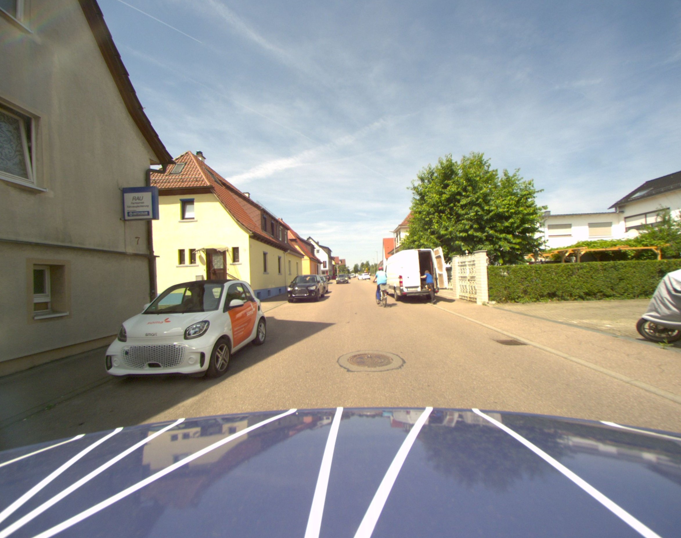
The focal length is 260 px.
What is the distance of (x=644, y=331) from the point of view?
196 inches

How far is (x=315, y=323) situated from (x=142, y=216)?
220 inches

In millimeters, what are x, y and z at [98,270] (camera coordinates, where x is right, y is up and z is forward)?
(-5225, -47, 5702)

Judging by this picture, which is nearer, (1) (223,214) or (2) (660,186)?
(1) (223,214)

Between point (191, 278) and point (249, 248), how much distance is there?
3.64 metres

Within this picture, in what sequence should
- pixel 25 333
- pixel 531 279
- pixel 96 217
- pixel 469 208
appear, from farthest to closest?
pixel 469 208 > pixel 531 279 > pixel 96 217 > pixel 25 333

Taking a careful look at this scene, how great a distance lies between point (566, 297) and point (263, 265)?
15414mm

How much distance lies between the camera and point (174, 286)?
14642mm

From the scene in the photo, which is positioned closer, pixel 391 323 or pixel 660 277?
pixel 391 323

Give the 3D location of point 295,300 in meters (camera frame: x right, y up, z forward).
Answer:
(-2.56, -1.76, 14.75)

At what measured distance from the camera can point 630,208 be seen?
26539mm

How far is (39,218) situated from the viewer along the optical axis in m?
4.74

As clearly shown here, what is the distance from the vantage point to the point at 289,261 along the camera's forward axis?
77.5 feet

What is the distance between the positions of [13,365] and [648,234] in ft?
89.8

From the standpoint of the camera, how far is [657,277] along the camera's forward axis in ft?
35.3

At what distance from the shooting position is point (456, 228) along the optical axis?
13819 mm

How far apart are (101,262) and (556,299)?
15135 millimetres

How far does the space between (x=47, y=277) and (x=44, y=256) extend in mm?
466

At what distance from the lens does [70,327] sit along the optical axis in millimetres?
5065

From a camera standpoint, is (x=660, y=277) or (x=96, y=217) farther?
(x=660, y=277)

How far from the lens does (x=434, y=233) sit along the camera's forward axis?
50.7ft

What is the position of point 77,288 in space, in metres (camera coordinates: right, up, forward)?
(-5.24, -0.40, 5.24)

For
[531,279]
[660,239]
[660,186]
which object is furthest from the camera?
[660,186]
